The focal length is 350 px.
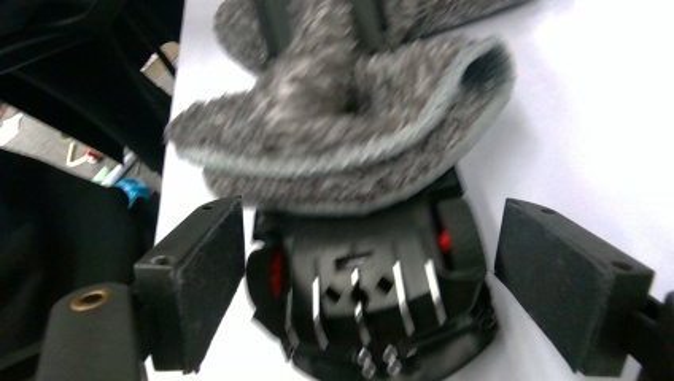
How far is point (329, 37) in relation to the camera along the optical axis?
94 millimetres

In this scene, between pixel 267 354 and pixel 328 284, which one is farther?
pixel 267 354

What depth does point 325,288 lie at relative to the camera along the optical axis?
3.76 inches

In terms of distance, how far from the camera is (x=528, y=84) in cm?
14.4

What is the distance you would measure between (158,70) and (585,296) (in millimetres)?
1765

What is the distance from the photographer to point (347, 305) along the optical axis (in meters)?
0.092

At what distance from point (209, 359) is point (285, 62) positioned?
11.9 cm

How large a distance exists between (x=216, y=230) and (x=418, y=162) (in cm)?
5.0

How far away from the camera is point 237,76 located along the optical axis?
0.219m

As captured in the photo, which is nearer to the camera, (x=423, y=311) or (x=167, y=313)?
(x=167, y=313)

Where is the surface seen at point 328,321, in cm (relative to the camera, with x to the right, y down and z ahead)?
(-0.2, 3.5, 9.3)

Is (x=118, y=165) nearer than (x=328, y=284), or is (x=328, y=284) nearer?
(x=328, y=284)

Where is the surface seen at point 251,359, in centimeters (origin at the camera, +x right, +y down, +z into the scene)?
(-3.3, 6.5, 13.2)

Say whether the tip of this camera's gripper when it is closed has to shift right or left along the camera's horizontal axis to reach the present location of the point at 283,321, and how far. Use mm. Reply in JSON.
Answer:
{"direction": "left", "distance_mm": 24}

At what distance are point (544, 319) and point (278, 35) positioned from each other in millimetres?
104

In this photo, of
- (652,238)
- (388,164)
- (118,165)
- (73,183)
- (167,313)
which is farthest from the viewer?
(118,165)

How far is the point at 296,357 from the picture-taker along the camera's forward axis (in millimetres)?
98

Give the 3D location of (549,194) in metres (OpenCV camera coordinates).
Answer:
(0.075, 0.001, 0.122)

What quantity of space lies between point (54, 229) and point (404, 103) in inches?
11.23

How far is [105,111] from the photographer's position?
40.4 centimetres

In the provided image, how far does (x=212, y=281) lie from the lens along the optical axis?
73 mm

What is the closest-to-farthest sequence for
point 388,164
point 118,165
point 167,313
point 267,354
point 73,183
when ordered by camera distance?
1. point 167,313
2. point 388,164
3. point 267,354
4. point 73,183
5. point 118,165

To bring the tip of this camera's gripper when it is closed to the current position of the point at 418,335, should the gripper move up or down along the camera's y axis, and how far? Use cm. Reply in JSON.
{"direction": "down", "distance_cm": 3.2}

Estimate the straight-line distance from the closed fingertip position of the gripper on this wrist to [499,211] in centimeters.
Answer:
5.2

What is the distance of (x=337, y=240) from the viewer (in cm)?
10.1

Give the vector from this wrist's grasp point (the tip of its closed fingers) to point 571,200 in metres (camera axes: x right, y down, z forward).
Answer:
(0.072, -0.003, 0.006)

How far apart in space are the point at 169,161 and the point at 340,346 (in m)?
0.161
